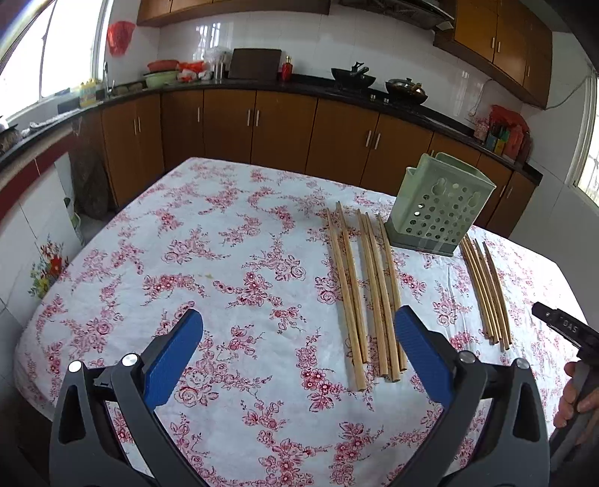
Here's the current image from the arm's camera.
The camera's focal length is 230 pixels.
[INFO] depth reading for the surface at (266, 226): 0.301 m
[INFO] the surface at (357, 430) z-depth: 0.129 m
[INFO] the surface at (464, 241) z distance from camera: 0.359 m
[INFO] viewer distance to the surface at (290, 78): 1.471 m
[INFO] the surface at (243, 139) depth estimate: 1.359 m
